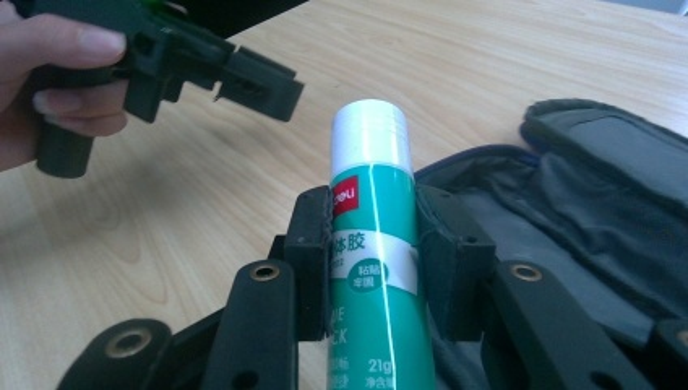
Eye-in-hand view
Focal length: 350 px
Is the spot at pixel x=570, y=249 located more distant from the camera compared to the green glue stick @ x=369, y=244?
yep
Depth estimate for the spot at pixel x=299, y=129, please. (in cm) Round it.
28 centimeters
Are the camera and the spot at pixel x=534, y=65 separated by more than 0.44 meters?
nope
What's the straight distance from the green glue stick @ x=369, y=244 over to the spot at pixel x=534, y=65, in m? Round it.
0.31 meters
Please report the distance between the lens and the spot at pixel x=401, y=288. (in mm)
72 millimeters
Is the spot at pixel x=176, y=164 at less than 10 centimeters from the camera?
nope
